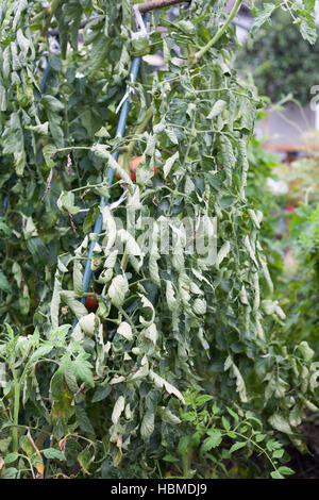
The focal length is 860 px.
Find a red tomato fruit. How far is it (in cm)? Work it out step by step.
Pixel: (134, 167)
Opposite edges: (115, 175), (155, 165)
Size in the image = sqrt((155 - 115)^2 + (175 - 165)^2) = 41 px
Real size: about 10.2 cm
Depth = focal length * real size / size in the image = 860 * 10.2 / 41 = 214.0 cm
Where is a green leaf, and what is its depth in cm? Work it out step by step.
Pixel: (83, 369)
Opposite edges: (78, 354), (90, 386)
Size in the image = sqrt((90 - 78)^2 + (386 - 354)^2) = 34 px
Real size: about 6.8 cm
Depth = focal length * real size / size in the image = 860 * 6.8 / 34 = 172.0 cm
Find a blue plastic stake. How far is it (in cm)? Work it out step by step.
Pixel: (111, 170)
Opposite edges: (74, 326), (147, 13)
Size in the image = sqrt((147 - 74)^2 + (326 - 13)^2) = 321 px
Real size: about 78.7 cm
Depth = focal length * real size / size in the image = 860 * 78.7 / 321 = 210.8 cm
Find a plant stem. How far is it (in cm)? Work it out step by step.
Pixel: (16, 414)
Opposite edges: (14, 370), (16, 452)
Size in the image = sqrt((16 - 14)^2 + (452 - 370)^2) = 82 px
Real size: about 17.3 cm
Depth = focal length * real size / size in the image = 860 * 17.3 / 82 = 181.4 cm
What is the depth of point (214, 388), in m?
2.298
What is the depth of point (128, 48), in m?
2.126
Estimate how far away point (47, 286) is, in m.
2.252
